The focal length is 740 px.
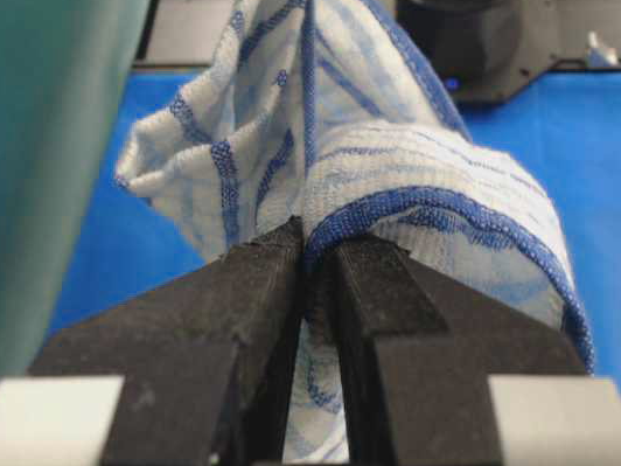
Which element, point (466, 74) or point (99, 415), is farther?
point (466, 74)

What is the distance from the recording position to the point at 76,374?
0.085m

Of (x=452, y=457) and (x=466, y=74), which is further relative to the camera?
(x=466, y=74)

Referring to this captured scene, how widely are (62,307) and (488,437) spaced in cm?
55.5

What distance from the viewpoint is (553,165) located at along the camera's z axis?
0.609m

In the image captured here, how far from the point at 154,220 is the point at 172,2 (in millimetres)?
249

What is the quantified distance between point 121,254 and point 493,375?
552 mm

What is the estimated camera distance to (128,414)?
7.7cm

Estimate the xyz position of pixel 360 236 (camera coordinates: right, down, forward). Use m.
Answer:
(0.009, 0.001, 0.139)

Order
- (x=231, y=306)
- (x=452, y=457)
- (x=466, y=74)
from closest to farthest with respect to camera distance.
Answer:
(x=452, y=457)
(x=231, y=306)
(x=466, y=74)

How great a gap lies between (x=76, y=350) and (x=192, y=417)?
22 millimetres

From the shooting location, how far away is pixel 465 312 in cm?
9.9

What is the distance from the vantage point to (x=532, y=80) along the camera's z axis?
2.036ft

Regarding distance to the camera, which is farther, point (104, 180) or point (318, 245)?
point (104, 180)

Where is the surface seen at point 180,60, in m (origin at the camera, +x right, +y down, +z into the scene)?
(-0.121, -0.161, 0.686)

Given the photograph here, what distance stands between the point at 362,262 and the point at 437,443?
55 millimetres

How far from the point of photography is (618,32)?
0.650 m

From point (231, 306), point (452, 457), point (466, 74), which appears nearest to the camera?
point (452, 457)

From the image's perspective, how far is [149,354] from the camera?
0.091 meters

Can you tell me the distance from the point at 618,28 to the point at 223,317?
2.132ft

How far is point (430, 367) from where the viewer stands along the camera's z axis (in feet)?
0.288

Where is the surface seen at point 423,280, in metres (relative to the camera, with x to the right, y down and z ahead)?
(0.017, 0.007, 0.113)

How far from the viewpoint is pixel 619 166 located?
60.7 centimetres
